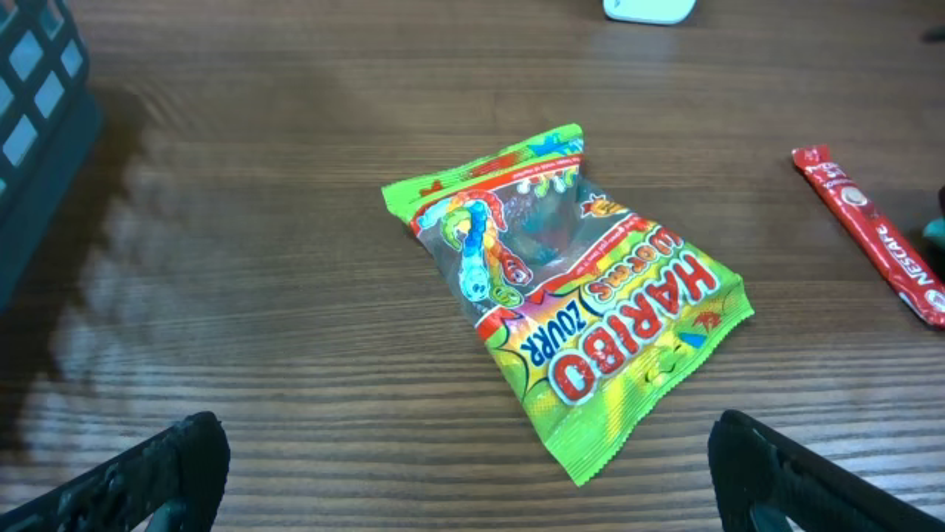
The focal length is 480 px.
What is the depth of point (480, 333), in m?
0.239
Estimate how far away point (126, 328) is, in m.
0.240
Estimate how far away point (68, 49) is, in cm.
26.6
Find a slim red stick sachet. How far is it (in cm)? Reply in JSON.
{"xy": [897, 260], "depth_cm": 30.7}
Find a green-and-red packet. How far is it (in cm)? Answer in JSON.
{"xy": [601, 305], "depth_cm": 24.1}
